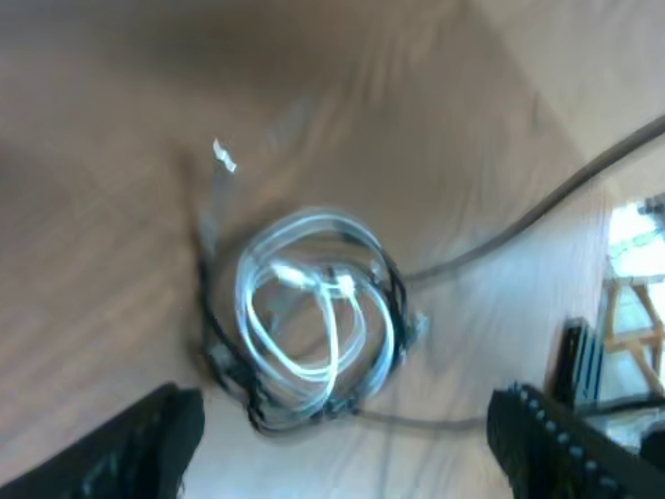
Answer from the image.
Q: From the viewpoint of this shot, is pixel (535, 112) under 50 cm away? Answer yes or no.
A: No.
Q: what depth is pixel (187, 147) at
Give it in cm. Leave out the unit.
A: 33.7
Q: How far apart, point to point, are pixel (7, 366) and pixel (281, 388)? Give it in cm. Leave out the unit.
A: 16.3
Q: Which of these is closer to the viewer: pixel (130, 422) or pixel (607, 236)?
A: pixel (130, 422)
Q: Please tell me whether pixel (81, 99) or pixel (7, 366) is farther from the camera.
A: pixel (81, 99)
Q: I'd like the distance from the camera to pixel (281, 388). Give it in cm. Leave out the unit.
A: 32.5
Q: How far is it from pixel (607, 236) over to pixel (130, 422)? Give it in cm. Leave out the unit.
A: 86.1
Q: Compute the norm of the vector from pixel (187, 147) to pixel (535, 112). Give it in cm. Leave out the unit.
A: 60.8
